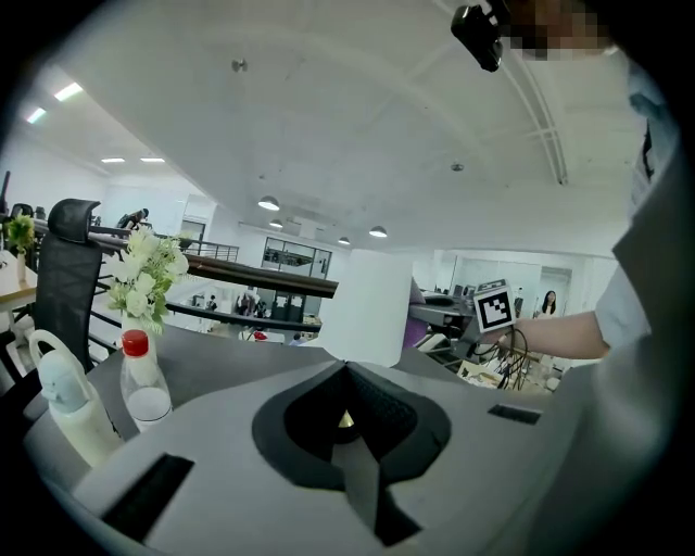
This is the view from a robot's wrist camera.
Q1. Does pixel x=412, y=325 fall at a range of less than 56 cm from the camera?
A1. yes

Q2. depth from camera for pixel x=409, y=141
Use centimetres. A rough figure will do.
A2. Roughly 227 cm from the viewpoint.

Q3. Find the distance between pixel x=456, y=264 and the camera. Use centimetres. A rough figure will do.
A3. Around 485 cm.

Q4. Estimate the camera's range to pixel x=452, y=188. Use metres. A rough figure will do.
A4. Looks like 3.04 m.

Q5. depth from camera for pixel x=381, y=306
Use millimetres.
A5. Roughly 238 mm.

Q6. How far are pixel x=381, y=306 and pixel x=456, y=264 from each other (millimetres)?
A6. The distance is about 5864 mm.

